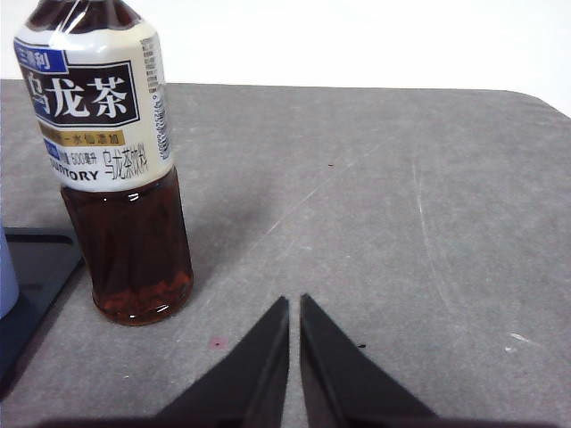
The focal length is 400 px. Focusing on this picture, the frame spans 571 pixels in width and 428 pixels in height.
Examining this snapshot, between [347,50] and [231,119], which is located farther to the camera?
[347,50]

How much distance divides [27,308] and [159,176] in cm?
13.4

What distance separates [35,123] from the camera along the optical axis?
1.670 ft

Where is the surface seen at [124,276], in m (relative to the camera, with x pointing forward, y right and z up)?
(0.235, -0.098, -0.038)

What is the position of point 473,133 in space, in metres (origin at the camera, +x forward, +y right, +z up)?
(0.546, 0.244, 0.107)

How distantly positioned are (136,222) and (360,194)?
0.791 ft

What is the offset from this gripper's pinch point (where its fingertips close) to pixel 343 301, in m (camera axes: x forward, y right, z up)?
(0.159, 0.034, -0.033)

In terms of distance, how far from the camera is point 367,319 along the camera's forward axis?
270 mm

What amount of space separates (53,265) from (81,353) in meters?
0.09

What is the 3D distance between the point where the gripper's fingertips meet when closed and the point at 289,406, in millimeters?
120

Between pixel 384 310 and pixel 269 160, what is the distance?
9.32 inches

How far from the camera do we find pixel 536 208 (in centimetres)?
39.5

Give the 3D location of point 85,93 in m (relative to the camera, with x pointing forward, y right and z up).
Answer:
(0.176, -0.090, 0.052)

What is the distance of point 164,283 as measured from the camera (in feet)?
0.81

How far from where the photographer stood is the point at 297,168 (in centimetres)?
44.4

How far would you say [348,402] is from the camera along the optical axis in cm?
6.9

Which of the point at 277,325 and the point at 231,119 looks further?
the point at 231,119

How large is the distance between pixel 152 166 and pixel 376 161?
0.31m

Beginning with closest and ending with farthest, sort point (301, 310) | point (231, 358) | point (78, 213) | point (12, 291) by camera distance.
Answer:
point (231, 358)
point (301, 310)
point (78, 213)
point (12, 291)

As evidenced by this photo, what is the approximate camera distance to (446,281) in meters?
0.30

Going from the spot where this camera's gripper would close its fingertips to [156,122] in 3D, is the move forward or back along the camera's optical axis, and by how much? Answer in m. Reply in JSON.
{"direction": "forward", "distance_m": 0.079}

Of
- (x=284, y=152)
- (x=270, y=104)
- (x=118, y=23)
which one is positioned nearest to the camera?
(x=118, y=23)

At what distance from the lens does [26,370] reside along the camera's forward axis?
0.744 ft

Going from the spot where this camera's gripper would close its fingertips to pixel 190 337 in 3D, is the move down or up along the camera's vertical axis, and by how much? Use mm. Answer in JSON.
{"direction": "down", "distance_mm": 49}

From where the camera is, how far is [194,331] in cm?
25.6

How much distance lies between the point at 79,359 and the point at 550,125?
2.096 ft
